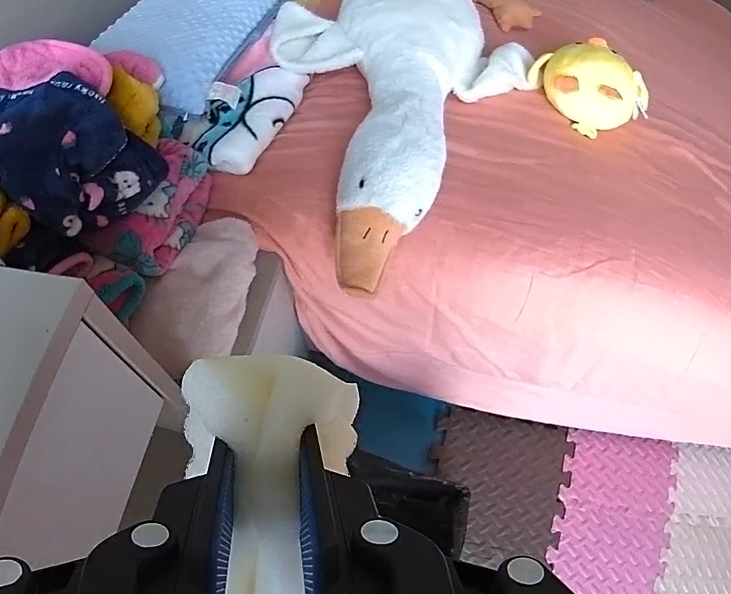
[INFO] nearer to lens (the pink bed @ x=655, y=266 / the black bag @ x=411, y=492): The pink bed.
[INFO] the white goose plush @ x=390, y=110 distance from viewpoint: 24.7 inches.
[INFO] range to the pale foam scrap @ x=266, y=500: 3.8 inches.
